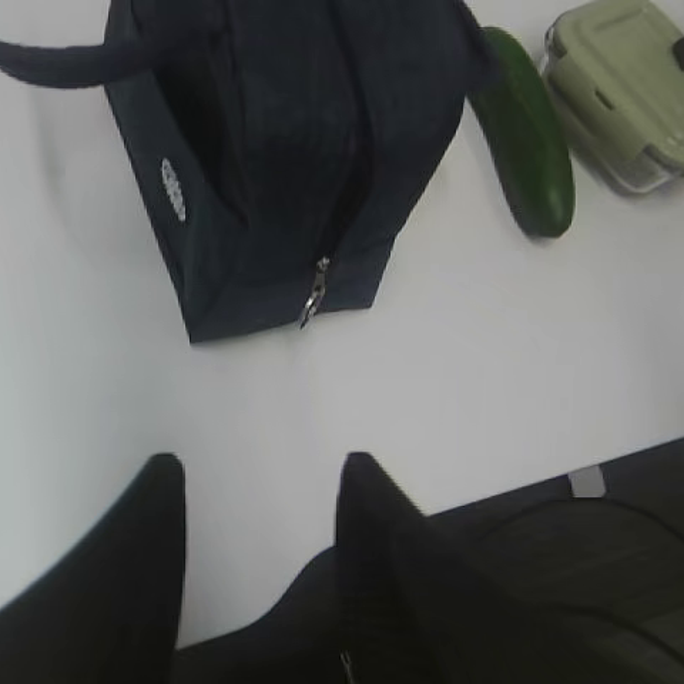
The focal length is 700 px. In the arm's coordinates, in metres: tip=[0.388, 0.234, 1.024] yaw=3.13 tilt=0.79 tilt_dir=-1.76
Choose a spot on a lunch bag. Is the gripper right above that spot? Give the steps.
Lunch bag: at (277, 143)
Spot straight below the gripper: (164, 593)
Error right in the picture ~ 0.024 m
Error up in the picture ~ 0.156 m
Picture right, in the arm's axes = (cos(yaw), sin(yaw)) = (cos(3.13), sin(3.13)) = (-1.000, 0.012)
Picture up, in the arm's axes = (-sin(yaw), cos(yaw)) = (-0.012, -1.000)
Move = error right * picture right + error up * picture up = 0.024 * (-1.000, 0.012) + 0.156 * (-0.012, -1.000) = (-0.026, -0.156) m
Target = tip + move = (0.388, 0.234) + (-0.026, -0.156) = (0.362, 0.078) m
Distance to move = sqrt((-0.026)**2 + (-0.156)**2) = 0.158 m
Lined up (within 0.02 m)? 0.158 >= 0.02, so no
